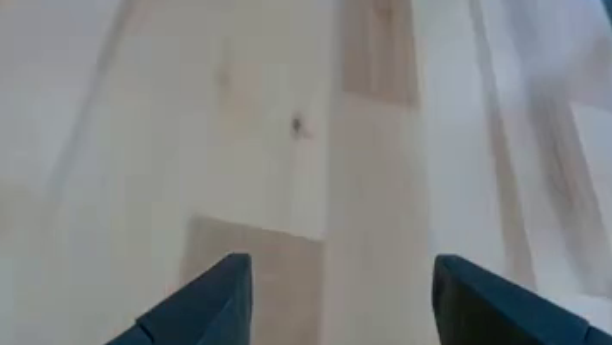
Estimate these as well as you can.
(1) Camera-to-spot at pixel (345, 252) range (inches)?
Solution: It's about 7.6 in away.
(2) Let me know the depth of the spot at pixel (124, 299). (Unit: inches)
Solution: It's 6.3 in away.
(3) At what distance from the camera does the spot at pixel (438, 19) appear (inches)?
Solution: Estimated at 11.5 in.
(4) Work out how far the spot at pixel (455, 307) is from the camera's viewpoint. (Unit: inches)
Solution: That's 3.7 in.
